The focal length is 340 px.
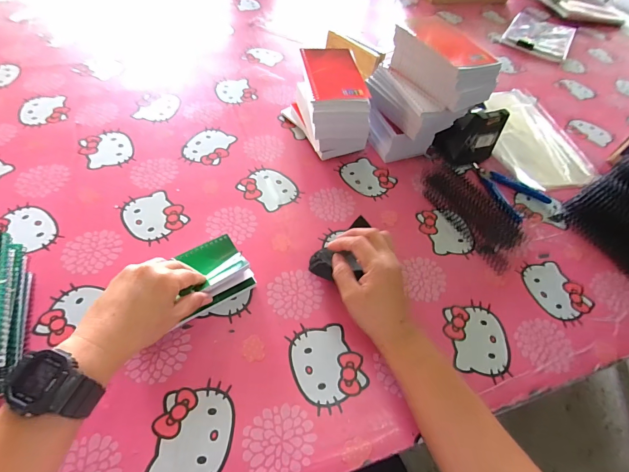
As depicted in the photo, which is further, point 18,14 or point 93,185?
point 18,14

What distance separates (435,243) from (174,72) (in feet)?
1.896

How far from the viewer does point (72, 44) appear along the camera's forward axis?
0.684m

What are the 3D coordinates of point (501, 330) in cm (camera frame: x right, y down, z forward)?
(22.3, 11.2, 41.2)

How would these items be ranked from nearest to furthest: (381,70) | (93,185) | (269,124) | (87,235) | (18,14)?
(87,235), (93,185), (381,70), (269,124), (18,14)

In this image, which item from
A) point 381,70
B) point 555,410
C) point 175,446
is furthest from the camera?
point 555,410

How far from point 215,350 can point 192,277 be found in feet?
0.279

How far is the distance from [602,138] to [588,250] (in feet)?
1.034

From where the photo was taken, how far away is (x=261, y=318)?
38.5 centimetres

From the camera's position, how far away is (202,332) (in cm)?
37.0

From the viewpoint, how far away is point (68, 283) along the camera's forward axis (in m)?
0.381

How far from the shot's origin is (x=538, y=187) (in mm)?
555

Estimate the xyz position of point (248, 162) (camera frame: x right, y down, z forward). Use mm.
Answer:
(-104, -117, 526)

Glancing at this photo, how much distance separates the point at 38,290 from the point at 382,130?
0.506m

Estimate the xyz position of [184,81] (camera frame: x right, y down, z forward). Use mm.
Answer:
(-248, -296, 627)

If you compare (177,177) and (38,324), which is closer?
(38,324)

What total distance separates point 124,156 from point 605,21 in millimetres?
1358

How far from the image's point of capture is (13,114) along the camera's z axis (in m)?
0.526

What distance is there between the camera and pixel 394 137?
52.0 centimetres

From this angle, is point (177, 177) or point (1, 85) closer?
point (177, 177)

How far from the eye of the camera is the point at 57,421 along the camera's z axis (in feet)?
0.750

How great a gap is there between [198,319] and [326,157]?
1.008 ft

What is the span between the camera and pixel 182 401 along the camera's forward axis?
330 mm
